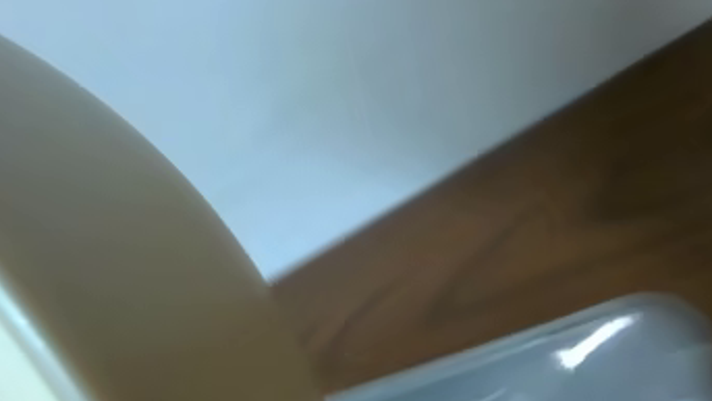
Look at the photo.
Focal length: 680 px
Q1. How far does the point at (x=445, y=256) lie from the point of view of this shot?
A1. About 52.1 centimetres from the camera.

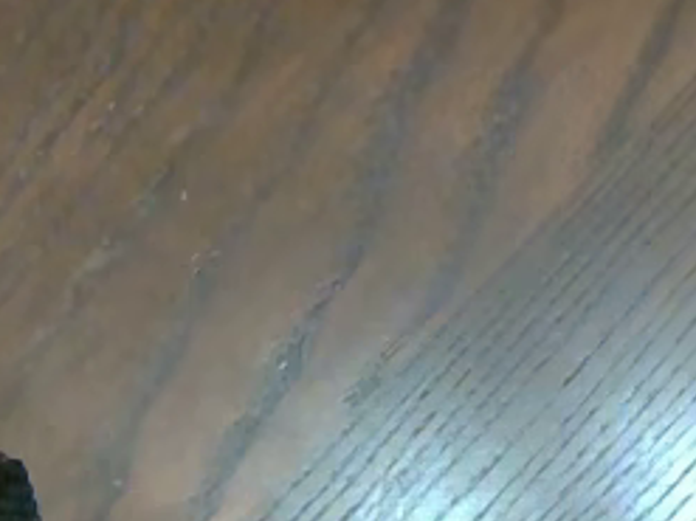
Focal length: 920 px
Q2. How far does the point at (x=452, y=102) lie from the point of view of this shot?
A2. About 19.5 centimetres from the camera.

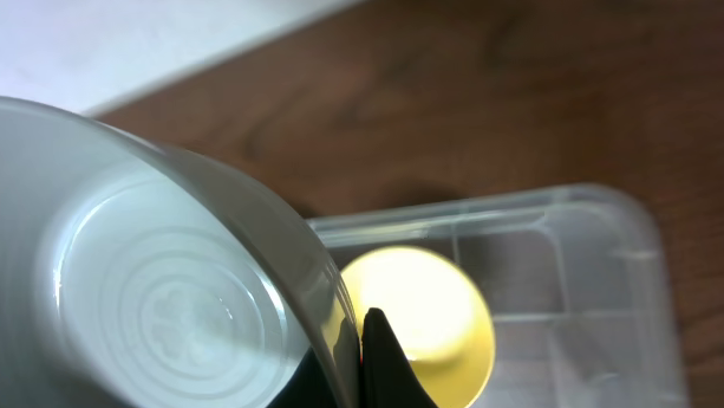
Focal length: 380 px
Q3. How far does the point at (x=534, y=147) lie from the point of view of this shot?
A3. About 29.7 centimetres from the camera.

